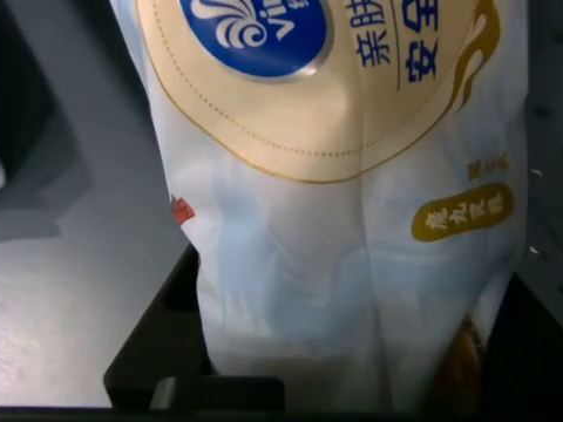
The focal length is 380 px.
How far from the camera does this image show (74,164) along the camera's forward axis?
0.660ft

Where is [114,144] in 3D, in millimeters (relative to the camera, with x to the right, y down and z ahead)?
(-88, -35, 207)

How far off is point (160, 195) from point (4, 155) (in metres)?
0.076

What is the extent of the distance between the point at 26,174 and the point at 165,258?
0.261 ft

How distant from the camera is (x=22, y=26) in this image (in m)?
0.209

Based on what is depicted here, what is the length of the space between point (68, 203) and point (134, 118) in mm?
55

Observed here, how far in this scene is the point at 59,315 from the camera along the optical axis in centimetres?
18.5

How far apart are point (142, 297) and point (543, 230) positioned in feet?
0.702

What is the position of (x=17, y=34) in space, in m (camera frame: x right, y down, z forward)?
(-0.139, -0.093, 0.208)

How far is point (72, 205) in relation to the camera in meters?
0.198

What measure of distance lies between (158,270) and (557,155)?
205mm

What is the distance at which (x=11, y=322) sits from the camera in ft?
0.591

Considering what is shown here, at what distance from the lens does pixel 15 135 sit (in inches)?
7.85

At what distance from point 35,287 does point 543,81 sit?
25.4 cm

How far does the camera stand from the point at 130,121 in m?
0.209

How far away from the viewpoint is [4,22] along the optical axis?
0.209 meters

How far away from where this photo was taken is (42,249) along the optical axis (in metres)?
0.190

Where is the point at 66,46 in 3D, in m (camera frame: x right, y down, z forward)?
(-0.114, -0.088, 0.209)
